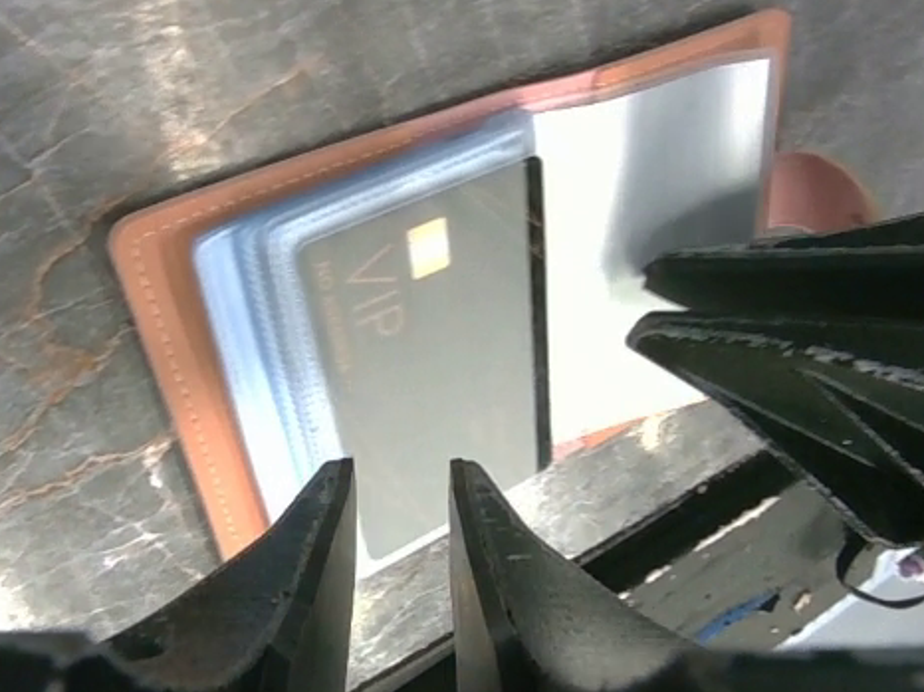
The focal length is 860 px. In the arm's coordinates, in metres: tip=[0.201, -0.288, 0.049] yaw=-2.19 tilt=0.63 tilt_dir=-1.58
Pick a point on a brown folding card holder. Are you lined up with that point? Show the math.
Brown folding card holder: at (149, 244)
Where the gripper would land if it went straight down: (327, 401)
Offset right in the picture: about -0.028 m
Offset up in the picture: about 0.036 m
Picture right, in the arm's axes = (cos(yaw), sin(yaw)) = (cos(-2.19), sin(-2.19)) = (-0.580, -0.814)
Picture up, in the arm's axes = (-sin(yaw), cos(yaw)) = (0.814, -0.580)
Move = offset right * picture right + offset up * picture up = -0.028 * (-0.580, -0.814) + 0.036 * (0.814, -0.580) = (0.046, 0.002) m
Target = tip + move = (0.201, -0.288) + (0.046, 0.002) = (0.247, -0.286) m
Length of the move = sqrt(0.046^2 + 0.002^2) = 0.046 m
Lined up (within 0.02 m)? 0.046 >= 0.02, so no
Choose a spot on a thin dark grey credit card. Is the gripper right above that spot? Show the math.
Thin dark grey credit card: at (419, 278)
Where the gripper would land if it went straight down: (327, 401)
Offset right in the picture: about 0.020 m
Offset up in the picture: about 0.022 m
Picture right, in the arm's axes = (cos(yaw), sin(yaw)) = (cos(-2.19), sin(-2.19)) = (-0.580, -0.814)
Picture up, in the arm's axes = (-sin(yaw), cos(yaw)) = (0.814, -0.580)
Move = offset right * picture right + offset up * picture up = 0.020 * (-0.580, -0.814) + 0.022 * (0.814, -0.580) = (0.006, -0.029) m
Target = tip + move = (0.201, -0.288) + (0.006, -0.029) = (0.207, -0.317) m
Length of the move = sqrt(0.006^2 + (-0.029)^2) = 0.030 m
Lined up (within 0.02 m)? 0.030 >= 0.02, so no
